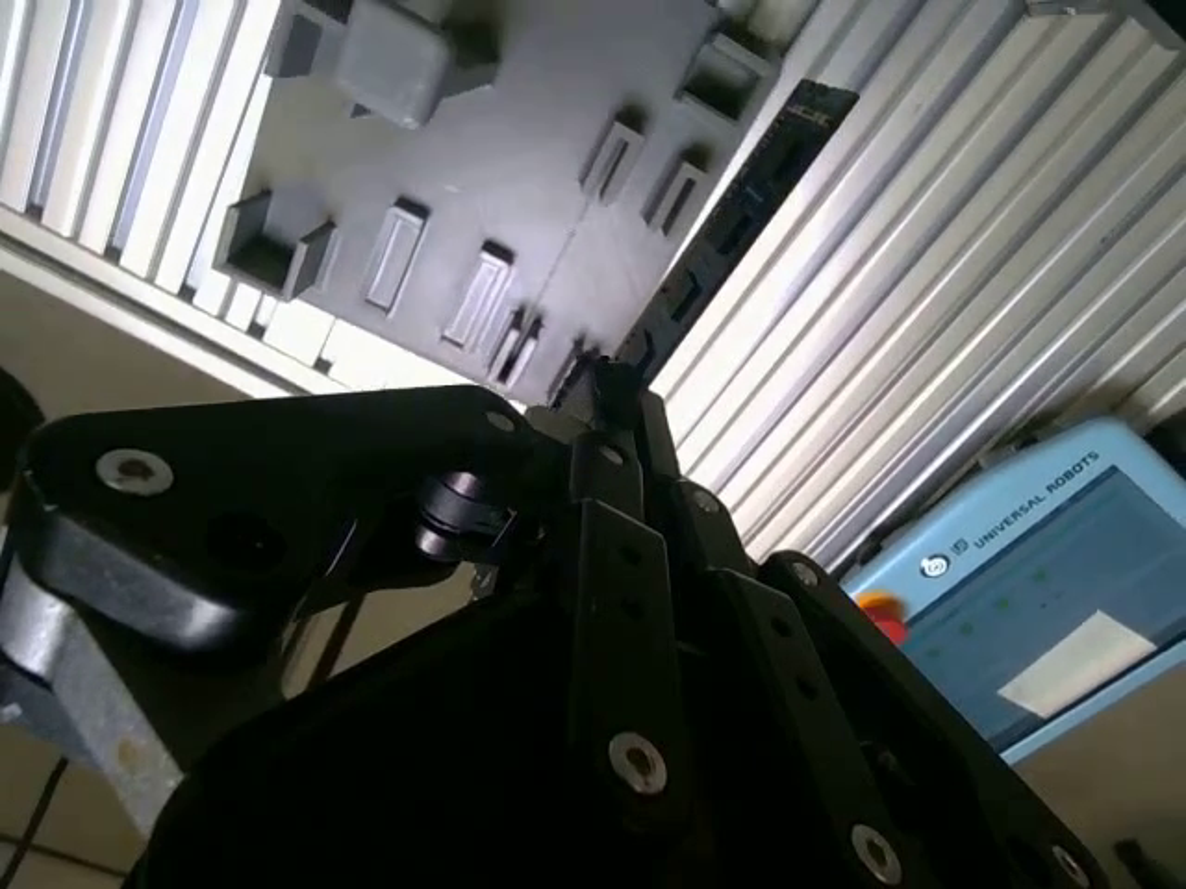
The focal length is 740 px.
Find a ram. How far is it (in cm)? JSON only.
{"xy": [744, 204], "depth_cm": 14.6}
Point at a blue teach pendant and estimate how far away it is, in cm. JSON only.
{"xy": [1036, 593], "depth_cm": 44.0}
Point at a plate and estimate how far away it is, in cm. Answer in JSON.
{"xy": [501, 128], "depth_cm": 34.6}
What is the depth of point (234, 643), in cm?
6.7
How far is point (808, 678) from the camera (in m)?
0.083
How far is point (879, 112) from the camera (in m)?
0.345
